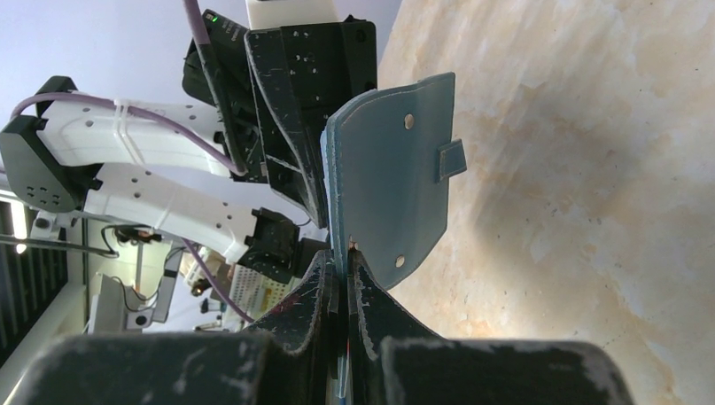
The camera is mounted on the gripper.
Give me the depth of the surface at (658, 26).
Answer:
Maybe 16.6 centimeters.
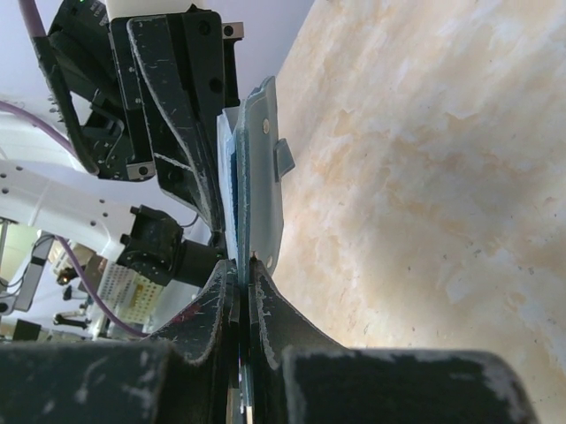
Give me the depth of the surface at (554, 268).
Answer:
Maybe 16.2 centimeters.
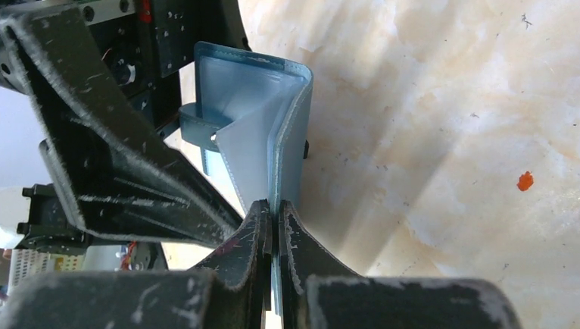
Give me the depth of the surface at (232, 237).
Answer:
Maybe 9.9 centimeters.
